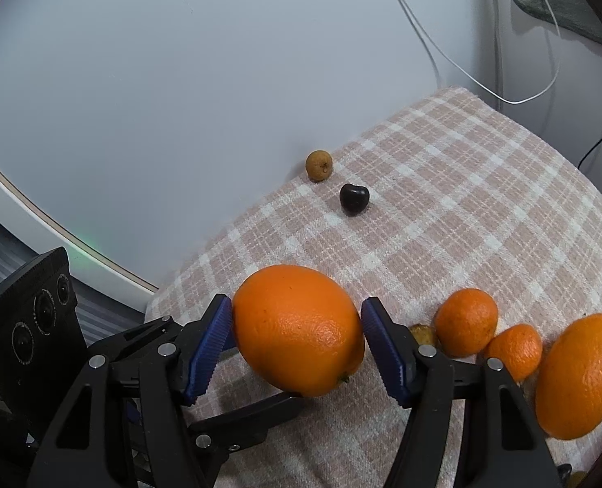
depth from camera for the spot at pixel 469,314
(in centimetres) approx. 10 centimetres
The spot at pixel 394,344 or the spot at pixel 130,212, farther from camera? the spot at pixel 130,212
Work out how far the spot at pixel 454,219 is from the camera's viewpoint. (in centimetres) approx. 16 centimetres
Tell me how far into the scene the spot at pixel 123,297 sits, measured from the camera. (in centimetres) approx. 24 centimetres
